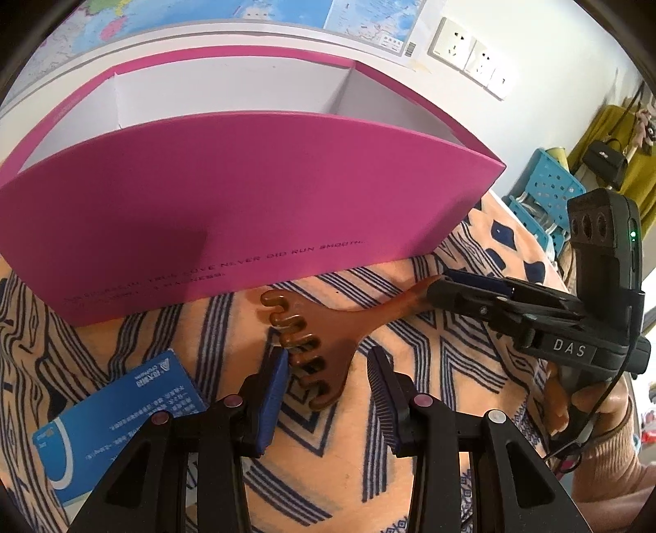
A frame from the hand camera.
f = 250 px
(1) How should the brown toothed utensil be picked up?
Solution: Grip it by its handle.
(2) please estimate depth for point (255, 149)
Answer in cm. Roughly is fine.
Solution: Relative to the camera, point (255, 149) sits at a depth of 7 centimeters.
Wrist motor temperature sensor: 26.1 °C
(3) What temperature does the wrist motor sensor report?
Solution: 26.1 °C
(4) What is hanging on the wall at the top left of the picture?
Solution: It is a colorful map.
(5) Tell me the distance from the viewpoint to the brown wooden comb-like scraper seen at (315, 335). Answer in cm. Roughly is fine.
Solution: The brown wooden comb-like scraper seen at (315, 335) has a depth from the camera of 13 centimeters.
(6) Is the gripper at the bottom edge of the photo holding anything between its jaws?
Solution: No, its jaws are open and not gripping anything.
